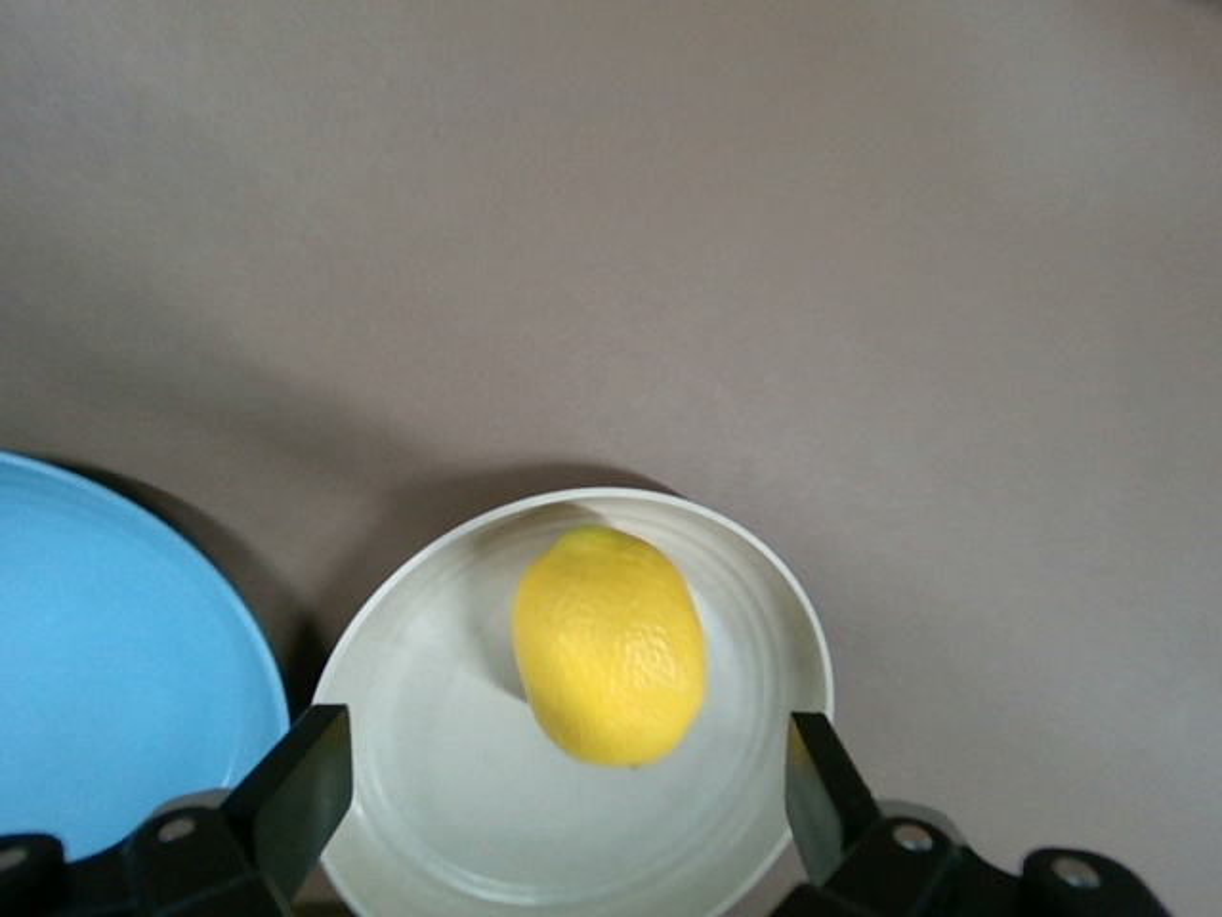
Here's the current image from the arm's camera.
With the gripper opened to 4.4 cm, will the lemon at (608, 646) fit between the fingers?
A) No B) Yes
A) No

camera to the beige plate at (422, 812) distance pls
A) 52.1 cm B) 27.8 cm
B) 27.8 cm

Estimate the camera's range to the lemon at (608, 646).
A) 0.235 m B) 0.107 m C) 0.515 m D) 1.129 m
A) 0.235 m

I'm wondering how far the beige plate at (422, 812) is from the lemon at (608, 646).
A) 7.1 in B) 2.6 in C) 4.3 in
C) 4.3 in

